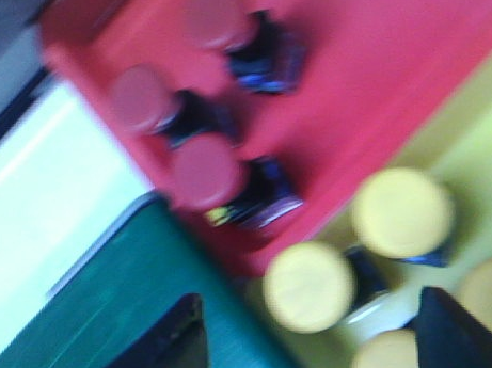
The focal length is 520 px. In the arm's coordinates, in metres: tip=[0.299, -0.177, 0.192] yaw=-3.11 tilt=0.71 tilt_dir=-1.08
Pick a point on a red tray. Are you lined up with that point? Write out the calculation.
Red tray: at (398, 20)
Spot straight below the gripper: (443, 327)
Offset right in the picture ~ -0.009 m
Offset up in the picture ~ 0.176 m
Picture right, in the arm's axes = (cos(yaw), sin(yaw)) = (cos(-3.11), sin(-3.11)) = (-1.000, -0.032)
Picture up, in the arm's axes = (-sin(yaw), cos(yaw)) = (0.032, -1.000)
Move = offset right * picture right + offset up * picture up = -0.009 * (-1.000, -0.032) + 0.176 * (0.032, -1.000) = (0.015, -0.176) m
Goal = tip + move = (0.299, -0.177) + (0.015, -0.176) = (0.314, -0.353) m
Length of the move = sqrt(0.015**2 + (-0.176)**2) = 0.177 m
Lined up (within 0.02 m)? 0.177 >= 0.02, so no
